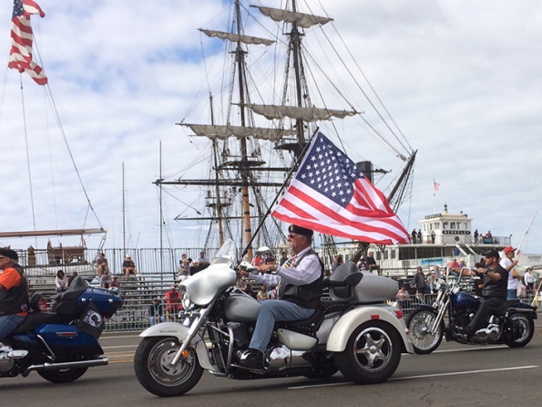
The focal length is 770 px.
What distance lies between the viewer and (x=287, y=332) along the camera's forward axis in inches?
301

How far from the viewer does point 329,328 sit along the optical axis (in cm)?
786

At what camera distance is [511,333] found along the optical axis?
12.1 meters

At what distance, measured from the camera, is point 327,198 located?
11.9 m

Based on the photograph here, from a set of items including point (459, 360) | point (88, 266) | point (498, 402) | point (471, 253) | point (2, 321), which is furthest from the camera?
point (471, 253)

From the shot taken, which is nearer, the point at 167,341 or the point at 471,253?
the point at 167,341

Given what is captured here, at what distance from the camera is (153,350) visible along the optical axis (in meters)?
7.23

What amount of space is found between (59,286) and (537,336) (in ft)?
35.6

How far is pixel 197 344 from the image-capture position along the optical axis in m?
7.36

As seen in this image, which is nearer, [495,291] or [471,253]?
[495,291]

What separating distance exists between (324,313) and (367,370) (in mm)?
716

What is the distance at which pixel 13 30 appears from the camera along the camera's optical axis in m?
23.8

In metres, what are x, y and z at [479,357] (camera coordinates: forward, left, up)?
(10.80, -2.88, -2.12)

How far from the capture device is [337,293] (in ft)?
26.8

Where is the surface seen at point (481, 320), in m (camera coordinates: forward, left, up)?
(11.85, -3.19, -1.78)

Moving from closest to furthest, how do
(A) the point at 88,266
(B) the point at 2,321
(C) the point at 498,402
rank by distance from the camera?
(C) the point at 498,402 → (B) the point at 2,321 → (A) the point at 88,266

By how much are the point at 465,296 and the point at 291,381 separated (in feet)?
14.8

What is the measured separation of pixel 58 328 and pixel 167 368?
1947 millimetres

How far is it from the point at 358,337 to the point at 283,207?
3830 millimetres

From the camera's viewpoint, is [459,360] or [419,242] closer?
[459,360]

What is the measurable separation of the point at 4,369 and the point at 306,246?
11.7 feet

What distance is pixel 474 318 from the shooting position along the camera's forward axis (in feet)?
38.9

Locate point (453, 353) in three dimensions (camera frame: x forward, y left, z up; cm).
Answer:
(1155, -269, -222)
